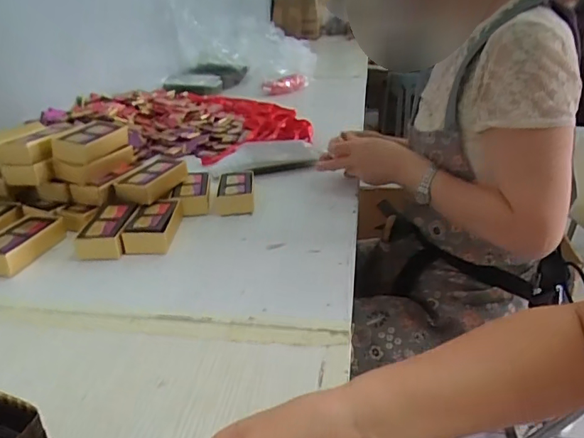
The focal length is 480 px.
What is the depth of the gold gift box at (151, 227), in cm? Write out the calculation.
Edge pixels: (123, 228), (178, 227)
Physical size ≈ 7.7 cm
Apparent size = √((178 − 123)² + (228 − 227)²) = 55 px
Distance = focal length × physical size ÷ apparent size = 480 × 7.7 ÷ 55 = 67.2 cm
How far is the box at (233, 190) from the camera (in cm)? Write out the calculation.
Edge pixels: (233, 172), (233, 215)
Physical size ≈ 7.0 cm
Apparent size = 215 − 172 = 43 px
Distance = focal length × physical size ÷ apparent size = 480 × 7.0 ÷ 43 = 78.1 cm
